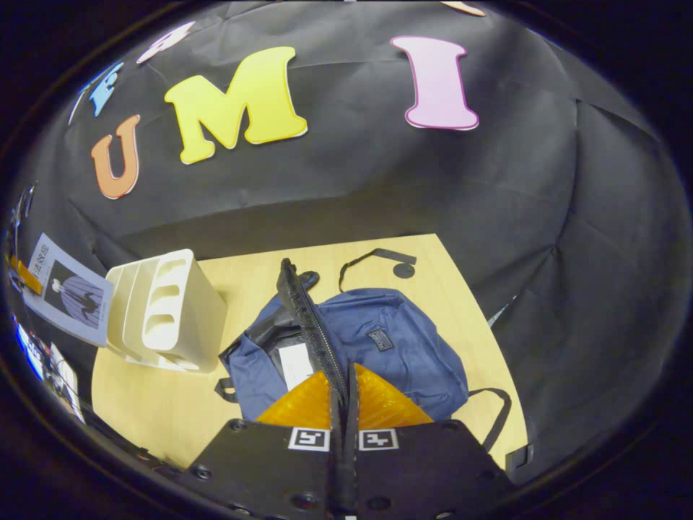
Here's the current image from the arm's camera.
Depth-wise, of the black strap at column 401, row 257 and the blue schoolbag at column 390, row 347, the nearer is the blue schoolbag.
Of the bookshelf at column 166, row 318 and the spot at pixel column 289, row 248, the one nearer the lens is the bookshelf at column 166, row 318.
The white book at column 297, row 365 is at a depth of 15 inches.
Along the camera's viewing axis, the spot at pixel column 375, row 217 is 25 inches out.
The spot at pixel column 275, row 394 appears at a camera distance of 13 inches.
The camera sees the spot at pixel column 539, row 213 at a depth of 20 inches.
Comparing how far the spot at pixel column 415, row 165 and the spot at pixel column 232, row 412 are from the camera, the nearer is the spot at pixel column 232, row 412.
